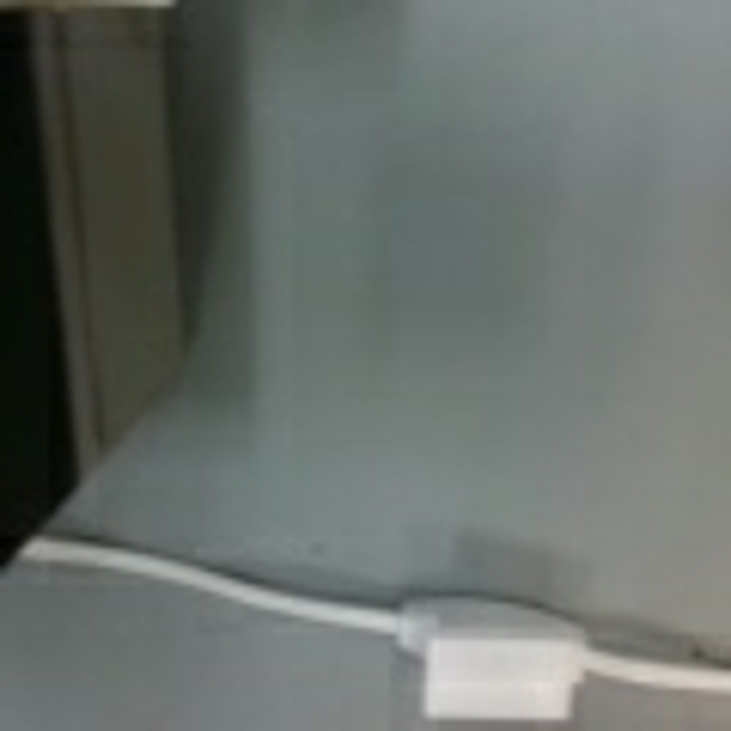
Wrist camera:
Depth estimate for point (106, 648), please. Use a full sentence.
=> Point (106, 648) is at a depth of 32.8 cm.
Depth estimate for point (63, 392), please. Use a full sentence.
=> Point (63, 392) is at a depth of 19.5 cm.
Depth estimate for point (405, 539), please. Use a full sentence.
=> Point (405, 539) is at a depth of 29.2 cm.
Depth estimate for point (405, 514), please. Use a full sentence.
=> Point (405, 514) is at a depth of 28.9 cm.
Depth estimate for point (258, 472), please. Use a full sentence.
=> Point (258, 472) is at a depth of 29.1 cm.
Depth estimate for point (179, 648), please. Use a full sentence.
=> Point (179, 648) is at a depth of 32.4 cm.
